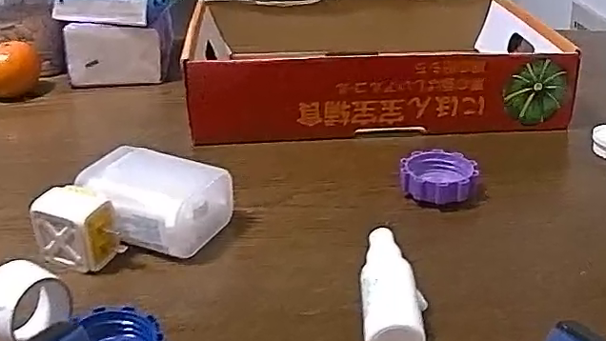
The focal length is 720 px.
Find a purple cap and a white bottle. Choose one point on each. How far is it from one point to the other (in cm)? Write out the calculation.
Purple cap: at (440, 177), depth ≈ 49.1 cm
White bottle: at (393, 313), depth ≈ 33.5 cm
Difference in the image plane ≈ 7.7 cm
Depth difference = 49.1 − 33.5 = 15.6 cm
Distance = √(difference in the image plane² + depth difference²) = √(7.7² + 15.6²) = 17.4 cm
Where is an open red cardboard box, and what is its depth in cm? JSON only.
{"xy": [381, 94], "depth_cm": 56.7}
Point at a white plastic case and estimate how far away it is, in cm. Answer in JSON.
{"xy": [162, 199], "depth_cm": 41.5}
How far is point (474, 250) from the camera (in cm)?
43.1
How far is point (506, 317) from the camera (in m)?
0.369
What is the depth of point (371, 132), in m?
0.585
